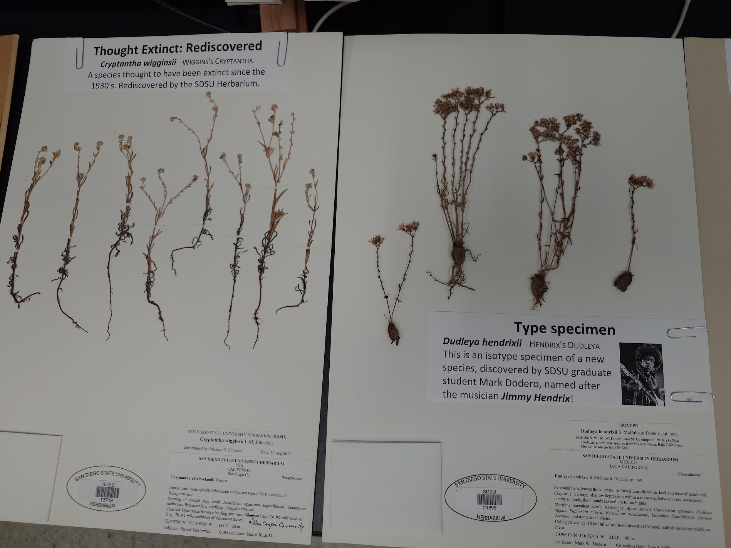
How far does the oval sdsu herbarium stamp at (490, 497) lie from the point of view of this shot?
About 407mm.
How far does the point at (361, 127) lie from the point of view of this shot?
About 447mm.
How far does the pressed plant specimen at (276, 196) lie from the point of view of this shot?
About 445mm.
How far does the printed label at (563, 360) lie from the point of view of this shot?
About 418mm.
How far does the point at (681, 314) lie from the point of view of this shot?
About 416mm.
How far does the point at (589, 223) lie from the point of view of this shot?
About 432mm.
